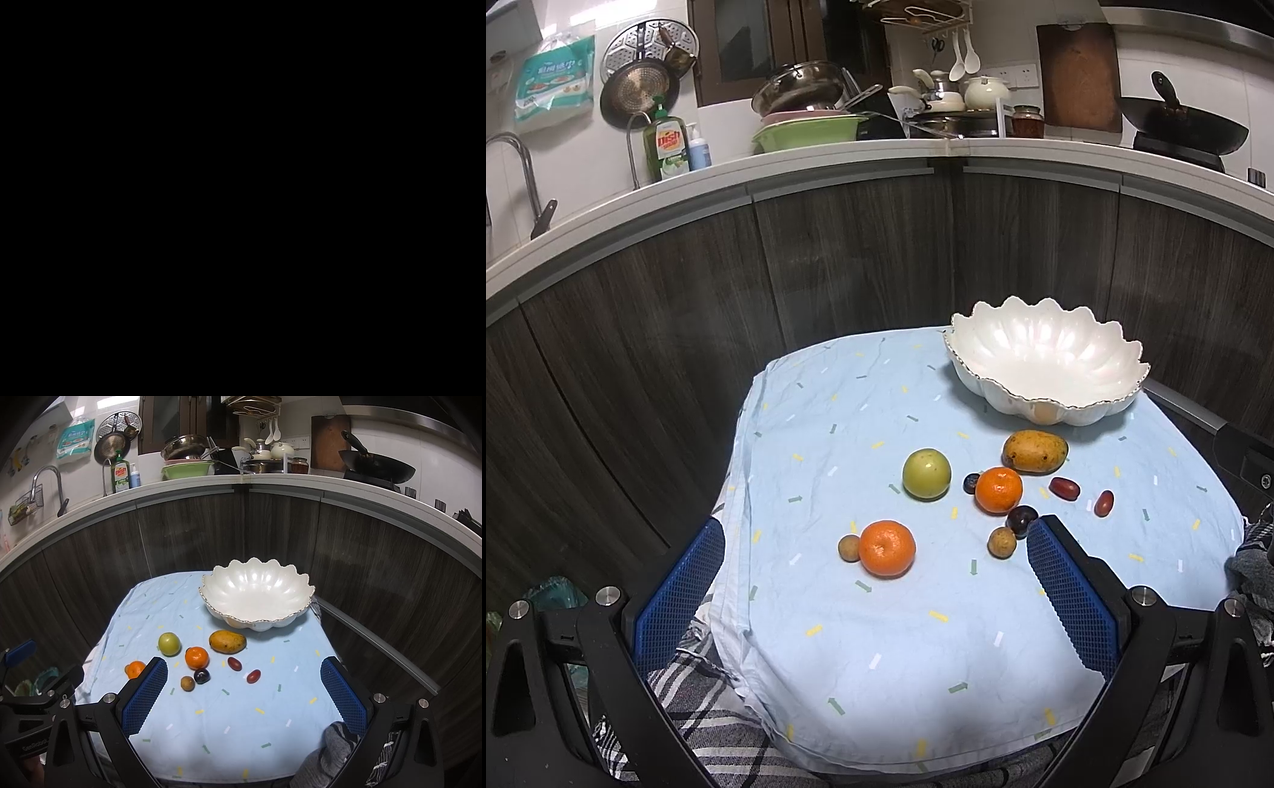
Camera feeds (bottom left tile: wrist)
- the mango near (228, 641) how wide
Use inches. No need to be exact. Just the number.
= 2
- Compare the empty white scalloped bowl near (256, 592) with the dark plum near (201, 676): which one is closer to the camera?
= dark plum
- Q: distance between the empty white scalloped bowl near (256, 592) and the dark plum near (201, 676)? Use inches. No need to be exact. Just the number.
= 12
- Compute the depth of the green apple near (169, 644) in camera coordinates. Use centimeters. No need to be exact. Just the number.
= 35
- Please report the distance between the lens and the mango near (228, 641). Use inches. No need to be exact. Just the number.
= 14
